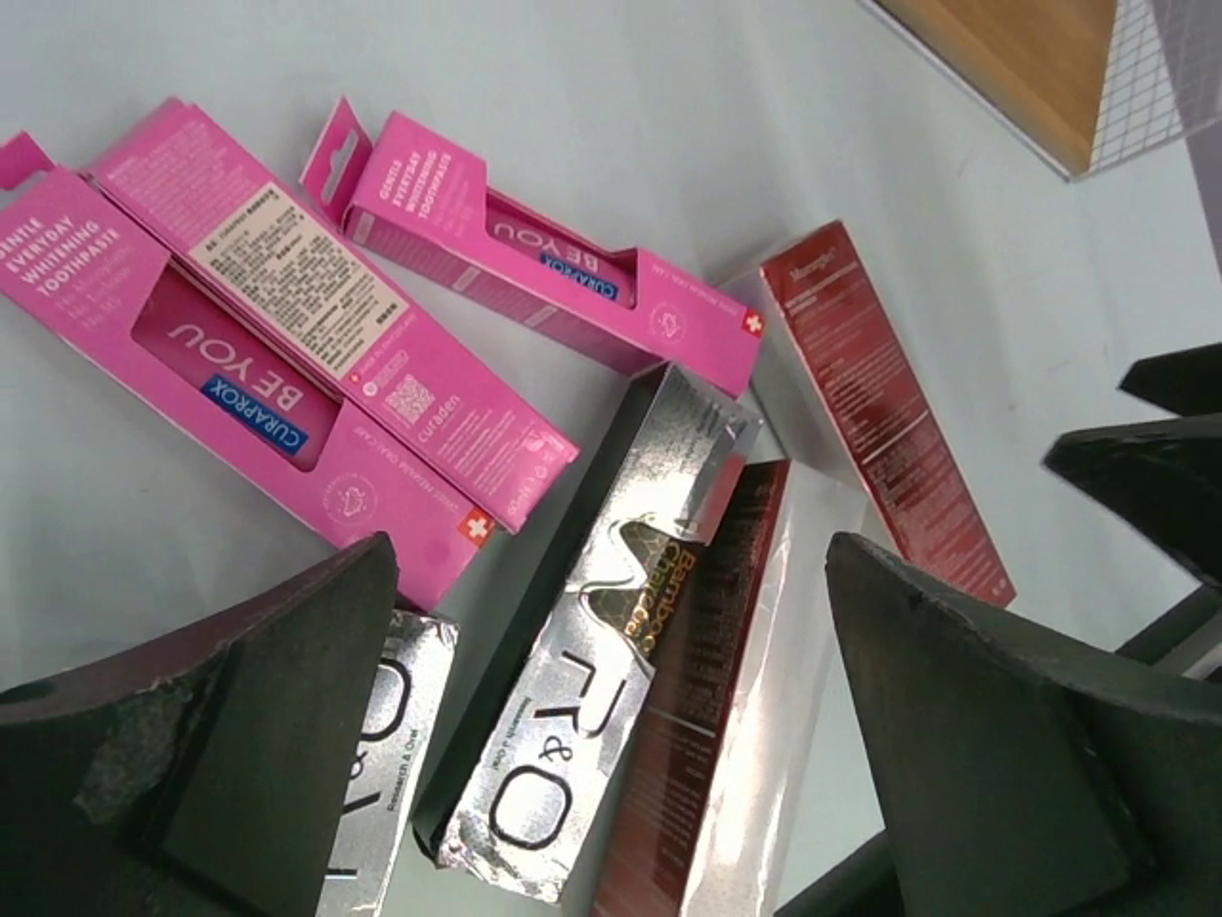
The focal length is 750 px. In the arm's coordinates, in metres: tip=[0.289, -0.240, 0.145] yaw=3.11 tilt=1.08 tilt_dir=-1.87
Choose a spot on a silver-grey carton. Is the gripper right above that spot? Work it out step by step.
Silver-grey carton: pixel (573, 660)
Spot straight below the gripper: (469, 557)
Offset right in the picture ≈ 0.034 m
Offset up in the picture ≈ -0.034 m
Picture right, in the arm's axes = (cos(yaw), sin(yaw)) = (cos(3.11), sin(3.11)) = (-1.000, 0.032)
Picture up, in the arm's axes = (-sin(yaw), cos(yaw)) = (-0.032, -1.000)
Move = offset right * picture right + offset up * picture up = 0.034 * (-1.000, 0.032) + (-0.034) * (-0.032, -1.000) = (-0.033, 0.035) m
Goal = tip + move = (0.289, -0.240) + (-0.033, 0.035) = (0.256, -0.205) m
Length of the move = sqrt((-0.033)^2 + 0.035^2) = 0.048 m
Lined up (within 0.02 m)? 0.048 >= 0.02, so no
